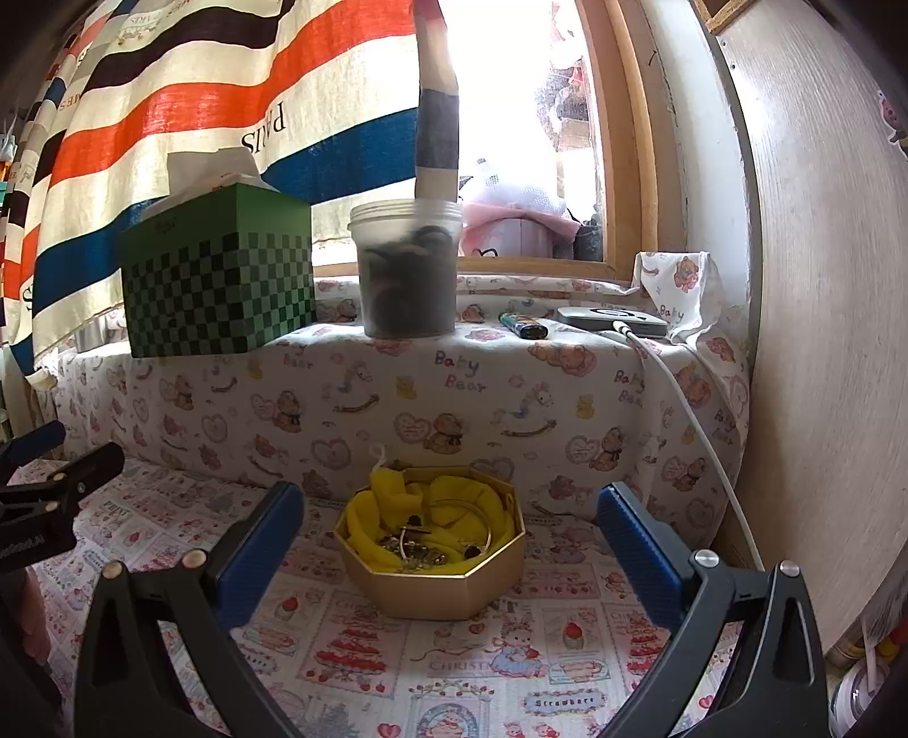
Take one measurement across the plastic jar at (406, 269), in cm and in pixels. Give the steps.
Real span ≈ 7.5 cm
Endpoints: (358, 269), (455, 269)
Span in the image = 455 - 358 = 97 px
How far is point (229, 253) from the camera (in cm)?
20.4
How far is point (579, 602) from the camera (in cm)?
18.0
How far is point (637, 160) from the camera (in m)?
0.31
